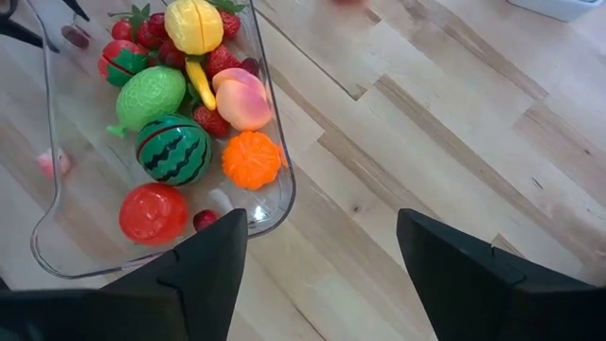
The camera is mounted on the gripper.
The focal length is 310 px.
### Looking through the wrist camera, do I go up or down to face the bright green fruit at (x=150, y=93) head-on? Answer in JSON.
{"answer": "up"}

### Lateral shift needed to align the end effector with the green striped melon ball? Give it in inches. Answer in JSON. Count left as positive.
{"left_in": 4.4}

### Robot, how far are your fingertips from the peach-pink fruit at (x=242, y=99)? Give it in inches. Answer in JSON.
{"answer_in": 7.4}

### For the fingers to point straight at the yellow fruit at (x=194, y=26), how much horizontal and vertical travel is needed? Give it in inches. Answer in JSON. Use signs: + is left and down.
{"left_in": 4.0, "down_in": -3.0}

### Could you tell me how far to the left or right the orange ridged fruit at (x=252, y=158) is from the fingers? Give it in inches. Answer in JSON. Positive means left.
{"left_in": 2.1}

### fingertips—the round red fruit at (x=152, y=213) distance? Give it in inches. Answer in JSON.
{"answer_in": 7.7}

### How far to the left or right of where the gripper is pointing is the bright green fruit at (x=150, y=93)? Give it in inches. Answer in JSON. Use signs: + is left.
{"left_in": 5.6}

### Along the line the hand is pointing, how far ahead of the fingertips does the orange ridged fruit at (x=252, y=158) lie? Give it in inches. Answer in JSON.
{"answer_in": 6.1}

